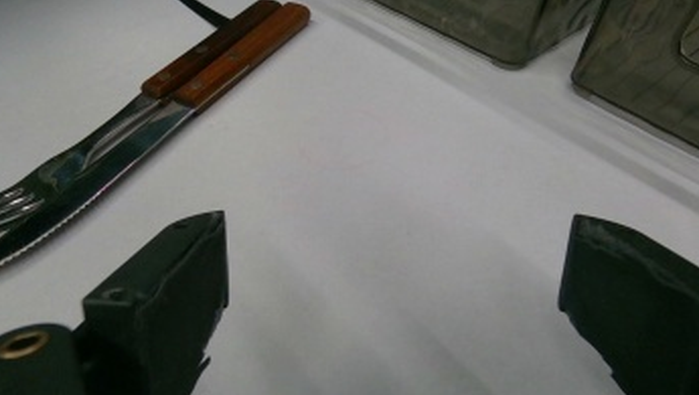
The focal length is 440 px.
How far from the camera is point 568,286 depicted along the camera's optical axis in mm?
95

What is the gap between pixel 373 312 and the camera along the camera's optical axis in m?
0.137

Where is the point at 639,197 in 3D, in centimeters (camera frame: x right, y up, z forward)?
(11.0, 0.0, 16.6)

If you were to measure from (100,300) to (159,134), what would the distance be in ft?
0.457

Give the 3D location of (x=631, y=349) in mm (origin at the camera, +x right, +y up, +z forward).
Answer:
(49, -27, 76)

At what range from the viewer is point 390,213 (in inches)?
6.42

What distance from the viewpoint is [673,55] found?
0.551 feet

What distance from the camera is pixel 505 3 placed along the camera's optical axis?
8.05 inches

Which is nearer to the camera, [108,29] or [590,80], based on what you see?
[590,80]

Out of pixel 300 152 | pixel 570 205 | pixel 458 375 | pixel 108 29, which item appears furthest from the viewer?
pixel 108 29

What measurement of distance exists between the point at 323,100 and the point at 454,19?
8.4 cm

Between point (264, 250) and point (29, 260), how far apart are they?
0.083m

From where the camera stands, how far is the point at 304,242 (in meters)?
0.156

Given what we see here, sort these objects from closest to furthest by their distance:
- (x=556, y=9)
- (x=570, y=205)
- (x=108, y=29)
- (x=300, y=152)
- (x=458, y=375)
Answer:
1. (x=458, y=375)
2. (x=570, y=205)
3. (x=300, y=152)
4. (x=556, y=9)
5. (x=108, y=29)

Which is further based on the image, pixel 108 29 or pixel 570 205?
pixel 108 29

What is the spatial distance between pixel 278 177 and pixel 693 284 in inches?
5.46

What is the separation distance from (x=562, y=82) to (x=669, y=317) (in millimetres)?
174

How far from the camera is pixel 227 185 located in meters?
0.174

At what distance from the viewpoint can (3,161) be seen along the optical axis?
0.186 meters

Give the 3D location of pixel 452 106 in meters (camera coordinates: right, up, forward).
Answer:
(0.048, 0.042, 0.204)

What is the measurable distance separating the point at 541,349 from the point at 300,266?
79 mm

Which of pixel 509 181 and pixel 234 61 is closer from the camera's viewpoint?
pixel 509 181

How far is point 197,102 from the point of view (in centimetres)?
19.8
